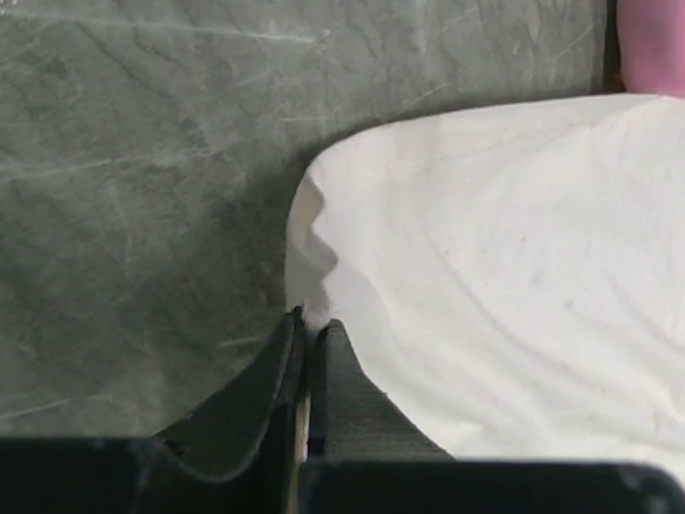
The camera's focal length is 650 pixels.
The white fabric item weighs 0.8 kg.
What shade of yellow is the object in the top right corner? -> It's pink, not yellow.
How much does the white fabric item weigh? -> 0.8 kg
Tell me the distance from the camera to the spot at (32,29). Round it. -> Looks like 15 cm.
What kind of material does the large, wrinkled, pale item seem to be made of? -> Thin woven fabric
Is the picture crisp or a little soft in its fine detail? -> The picture is a little soft, with fine detail slightly blurred.
